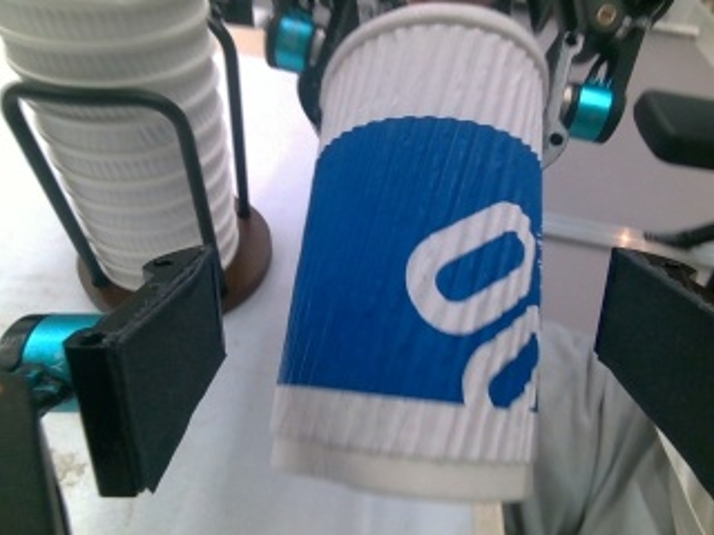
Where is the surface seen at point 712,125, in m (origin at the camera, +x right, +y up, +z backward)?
(0.263, 0.105, -0.349)

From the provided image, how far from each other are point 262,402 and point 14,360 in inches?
6.72

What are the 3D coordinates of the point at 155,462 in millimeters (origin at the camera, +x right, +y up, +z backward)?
(-30, -29, -73)

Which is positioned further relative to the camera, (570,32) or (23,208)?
(23,208)

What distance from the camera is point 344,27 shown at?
0.134m

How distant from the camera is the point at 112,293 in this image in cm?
25.7

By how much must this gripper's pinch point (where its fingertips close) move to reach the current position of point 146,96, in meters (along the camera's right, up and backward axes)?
(-0.088, 0.069, -0.062)

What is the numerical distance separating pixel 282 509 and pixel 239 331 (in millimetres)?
95

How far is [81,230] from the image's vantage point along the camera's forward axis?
0.775 ft

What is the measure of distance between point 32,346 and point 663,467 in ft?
1.118

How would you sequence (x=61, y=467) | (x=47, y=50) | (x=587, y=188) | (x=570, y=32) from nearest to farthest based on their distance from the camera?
(x=570, y=32)
(x=47, y=50)
(x=61, y=467)
(x=587, y=188)

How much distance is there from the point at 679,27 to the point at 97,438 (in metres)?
3.263

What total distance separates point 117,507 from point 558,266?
1227 mm

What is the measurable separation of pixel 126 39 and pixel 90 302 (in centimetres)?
15.4

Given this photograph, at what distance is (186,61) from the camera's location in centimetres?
18.8

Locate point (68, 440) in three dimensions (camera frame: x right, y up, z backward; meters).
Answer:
(-0.128, -0.077, -0.216)

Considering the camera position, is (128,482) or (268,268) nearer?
(128,482)

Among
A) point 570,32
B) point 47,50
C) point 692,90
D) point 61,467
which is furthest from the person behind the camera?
point 692,90

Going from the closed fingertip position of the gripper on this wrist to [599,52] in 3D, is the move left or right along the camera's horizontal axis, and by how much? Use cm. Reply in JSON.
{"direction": "right", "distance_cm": 5.6}

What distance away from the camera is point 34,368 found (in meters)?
0.071

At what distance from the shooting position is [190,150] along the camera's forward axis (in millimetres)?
194

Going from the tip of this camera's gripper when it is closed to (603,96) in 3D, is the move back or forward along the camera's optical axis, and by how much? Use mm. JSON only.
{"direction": "forward", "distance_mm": 20}

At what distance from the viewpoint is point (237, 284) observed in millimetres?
269

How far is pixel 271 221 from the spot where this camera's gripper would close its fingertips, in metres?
0.224

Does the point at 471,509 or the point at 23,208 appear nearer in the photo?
the point at 471,509

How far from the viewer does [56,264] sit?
28.4 centimetres

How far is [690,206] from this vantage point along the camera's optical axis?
1.483 meters
